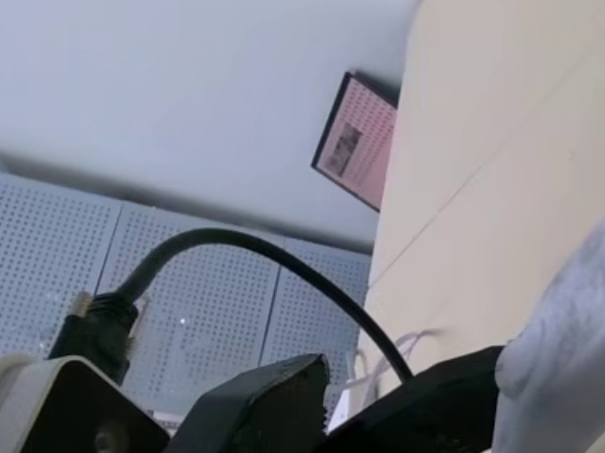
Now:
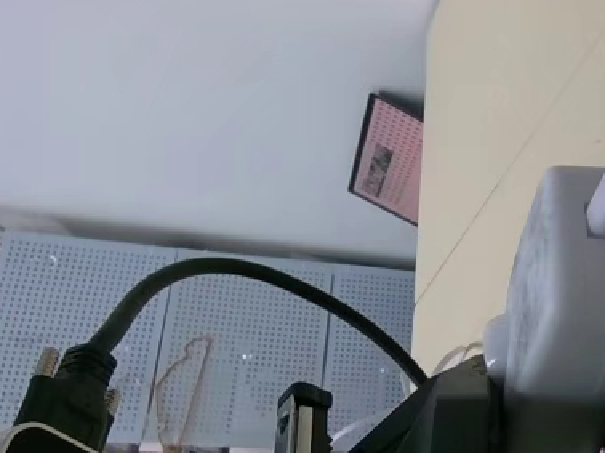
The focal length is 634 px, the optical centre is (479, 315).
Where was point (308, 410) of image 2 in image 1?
moved
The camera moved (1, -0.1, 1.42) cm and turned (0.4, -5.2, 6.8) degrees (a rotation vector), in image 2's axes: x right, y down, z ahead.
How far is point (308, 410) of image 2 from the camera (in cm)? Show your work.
In image 1: it moved, so can't triangulate
Estimated depth ≈ 16.3 cm
